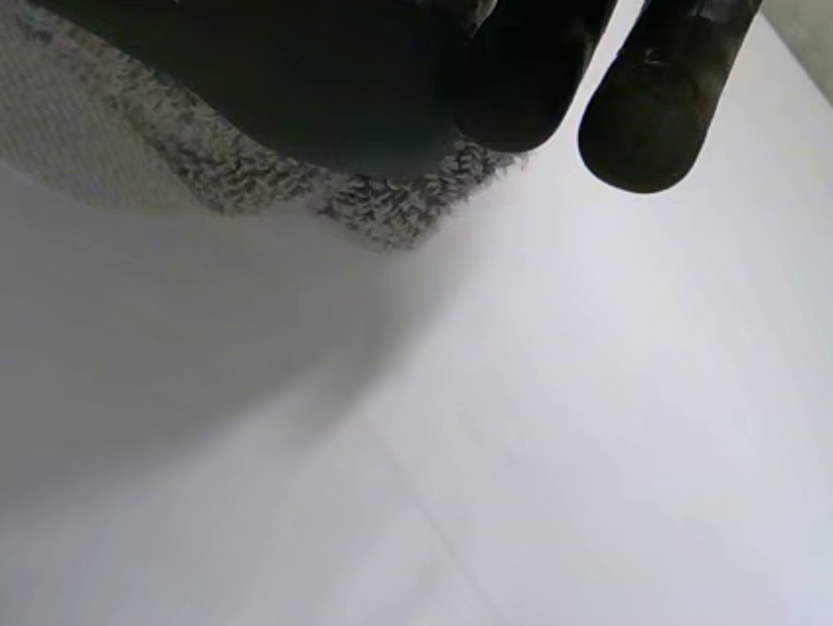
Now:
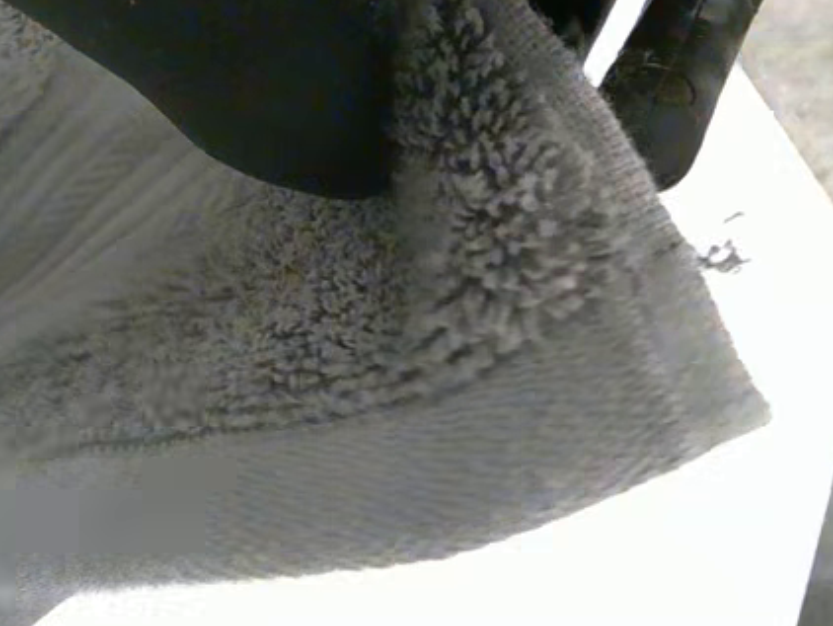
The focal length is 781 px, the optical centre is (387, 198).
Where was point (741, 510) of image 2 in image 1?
out of view
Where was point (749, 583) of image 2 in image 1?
out of view
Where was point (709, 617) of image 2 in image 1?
out of view
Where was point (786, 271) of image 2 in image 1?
out of view
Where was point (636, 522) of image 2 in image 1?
out of view
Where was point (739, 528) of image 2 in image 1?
out of view
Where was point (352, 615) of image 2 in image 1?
out of view
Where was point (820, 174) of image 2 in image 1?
out of view
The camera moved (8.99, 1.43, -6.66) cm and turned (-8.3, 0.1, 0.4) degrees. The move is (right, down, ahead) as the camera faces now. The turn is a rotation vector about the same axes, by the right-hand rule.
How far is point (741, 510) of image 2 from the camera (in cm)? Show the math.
Same point in image 1: out of view, so can't triangulate
Depth by eye ~ 41.1 cm
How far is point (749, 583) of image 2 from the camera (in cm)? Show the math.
Same point in image 1: out of view, so can't triangulate
Depth by eye ~ 39.3 cm
